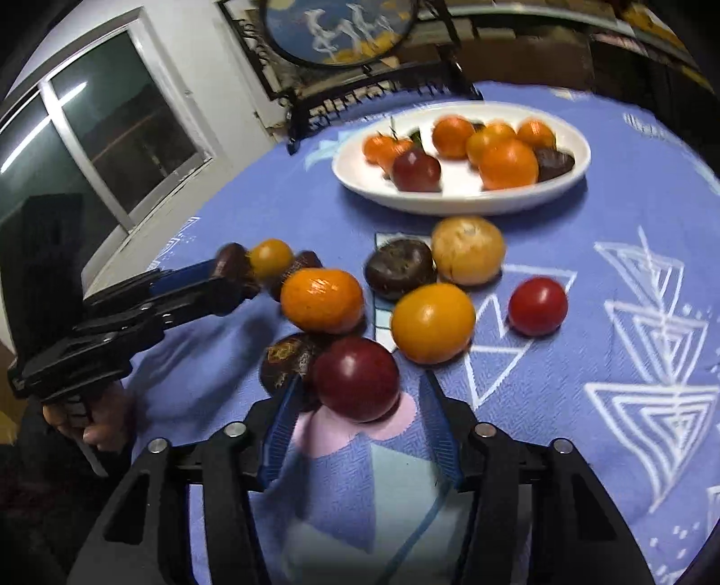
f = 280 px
Point to a smooth dark-red fruit, then give the depth in inches. Return JSON.
Answer: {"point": [356, 378], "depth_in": 4.4}
The spot at pixel (x=294, y=464) is how far from the spot at pixel (x=375, y=400) in inches? Return JSON.
Answer: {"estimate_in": 2.2}
What distance is the spot at pixel (x=583, y=376) from the camera at in inches? Return JSON.
Answer: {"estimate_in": 3.9}
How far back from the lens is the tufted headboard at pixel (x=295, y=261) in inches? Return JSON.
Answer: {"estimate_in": null}
